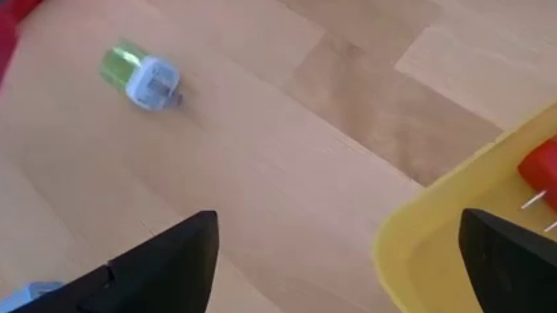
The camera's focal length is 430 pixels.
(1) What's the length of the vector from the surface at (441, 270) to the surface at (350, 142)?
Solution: 79 mm
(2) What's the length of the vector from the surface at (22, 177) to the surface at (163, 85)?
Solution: 113 mm
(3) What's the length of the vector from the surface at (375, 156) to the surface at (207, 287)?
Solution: 145 mm
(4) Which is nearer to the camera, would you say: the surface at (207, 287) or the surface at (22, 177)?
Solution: the surface at (207, 287)
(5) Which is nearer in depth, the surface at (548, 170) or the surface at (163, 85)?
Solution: the surface at (548, 170)
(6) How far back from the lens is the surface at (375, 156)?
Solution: 223 mm
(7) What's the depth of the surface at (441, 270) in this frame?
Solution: 195 mm
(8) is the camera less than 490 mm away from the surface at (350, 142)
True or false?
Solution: true
